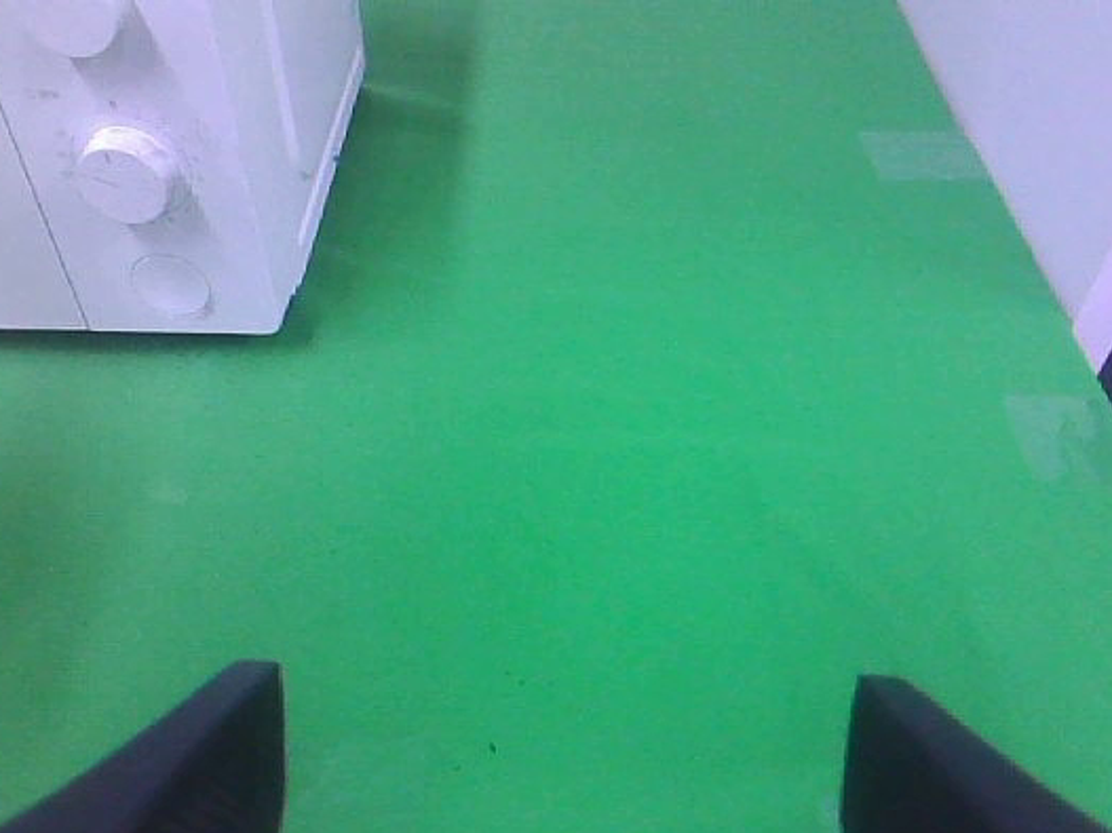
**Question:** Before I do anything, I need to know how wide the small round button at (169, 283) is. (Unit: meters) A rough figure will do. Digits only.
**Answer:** 0.03

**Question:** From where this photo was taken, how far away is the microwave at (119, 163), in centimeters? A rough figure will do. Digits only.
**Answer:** 43

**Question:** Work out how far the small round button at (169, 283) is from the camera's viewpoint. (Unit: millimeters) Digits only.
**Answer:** 487

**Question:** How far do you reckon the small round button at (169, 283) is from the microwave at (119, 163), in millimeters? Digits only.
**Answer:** 71

